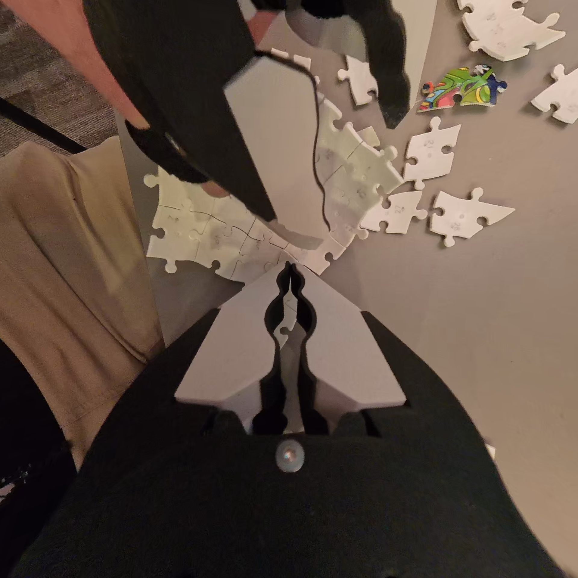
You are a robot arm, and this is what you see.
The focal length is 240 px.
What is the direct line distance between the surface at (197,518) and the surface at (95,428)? In the real scene, the surface at (197,518) and the surface at (95,428) are separated by 0.226 m, point to point.
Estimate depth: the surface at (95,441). The depth of the surface at (95,441) is 0.055 m.
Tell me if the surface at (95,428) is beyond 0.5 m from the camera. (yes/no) No.
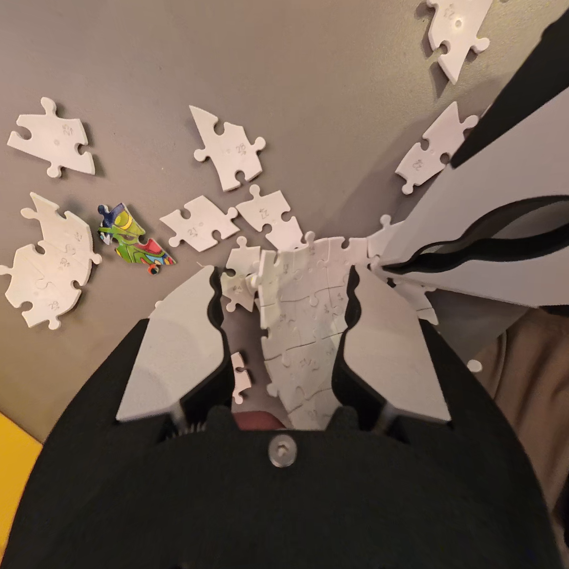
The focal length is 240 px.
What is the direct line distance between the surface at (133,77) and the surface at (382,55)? In the real scene, the surface at (133,77) and the surface at (382,55) are separated by 0.121 m, point to point.
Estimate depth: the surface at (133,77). The depth of the surface at (133,77) is 0.116 m.
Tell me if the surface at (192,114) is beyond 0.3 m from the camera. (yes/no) No.
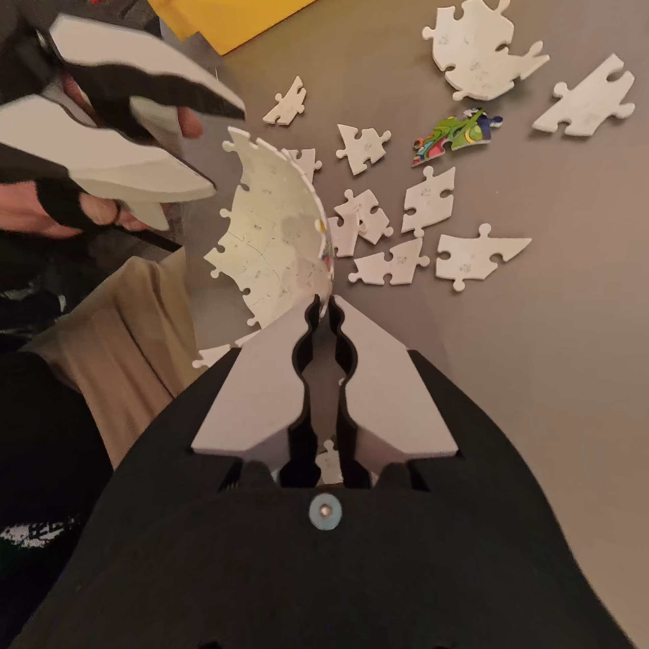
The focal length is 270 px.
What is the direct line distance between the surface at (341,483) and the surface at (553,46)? In the real scene, the surface at (341,483) and the surface at (553,46) are separated by 0.260 m, point to point.
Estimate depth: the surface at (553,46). The depth of the surface at (553,46) is 0.142 m.
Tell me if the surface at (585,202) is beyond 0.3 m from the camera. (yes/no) No.
